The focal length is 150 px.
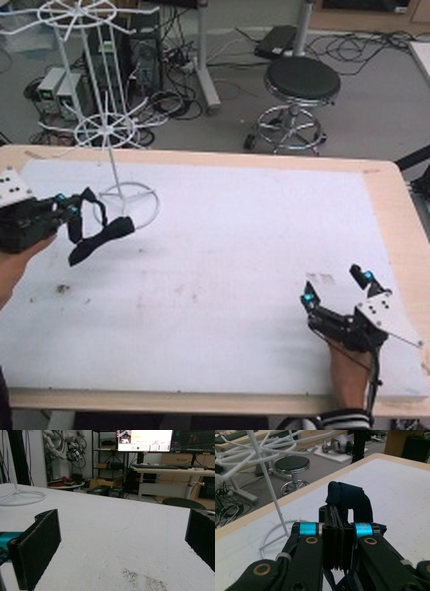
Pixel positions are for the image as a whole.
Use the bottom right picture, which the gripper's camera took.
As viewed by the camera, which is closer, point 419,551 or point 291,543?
point 291,543

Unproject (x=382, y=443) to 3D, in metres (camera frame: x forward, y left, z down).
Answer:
(2.874, -1.160, -1.308)

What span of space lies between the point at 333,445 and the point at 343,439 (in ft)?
0.575

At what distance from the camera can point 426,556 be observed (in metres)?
0.277

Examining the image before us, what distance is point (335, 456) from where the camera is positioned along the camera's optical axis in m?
2.409

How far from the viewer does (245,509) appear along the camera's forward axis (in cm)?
154.4

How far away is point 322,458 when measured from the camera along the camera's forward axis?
2510 mm

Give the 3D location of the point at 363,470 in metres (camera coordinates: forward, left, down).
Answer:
(0.571, -0.160, -0.155)

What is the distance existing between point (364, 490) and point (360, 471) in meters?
0.134

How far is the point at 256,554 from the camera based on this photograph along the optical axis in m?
0.303

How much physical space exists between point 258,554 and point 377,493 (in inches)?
14.34

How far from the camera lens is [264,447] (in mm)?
183

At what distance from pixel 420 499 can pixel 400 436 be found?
78.54 inches

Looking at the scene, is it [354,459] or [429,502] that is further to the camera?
[354,459]

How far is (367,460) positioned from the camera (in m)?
0.696

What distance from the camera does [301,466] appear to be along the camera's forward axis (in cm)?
123.0

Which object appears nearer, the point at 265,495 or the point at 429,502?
the point at 429,502

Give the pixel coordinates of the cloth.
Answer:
(348,498)
